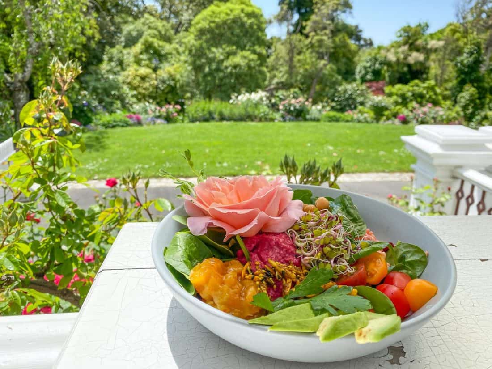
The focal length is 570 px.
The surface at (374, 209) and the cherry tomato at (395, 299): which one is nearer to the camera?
the cherry tomato at (395, 299)
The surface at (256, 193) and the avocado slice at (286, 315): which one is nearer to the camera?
the avocado slice at (286, 315)
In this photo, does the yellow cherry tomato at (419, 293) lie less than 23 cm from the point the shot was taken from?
no
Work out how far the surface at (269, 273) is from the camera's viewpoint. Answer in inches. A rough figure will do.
18 in
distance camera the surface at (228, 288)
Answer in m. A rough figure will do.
0.44 m
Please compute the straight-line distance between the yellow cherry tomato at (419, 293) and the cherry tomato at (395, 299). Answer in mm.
19 mm
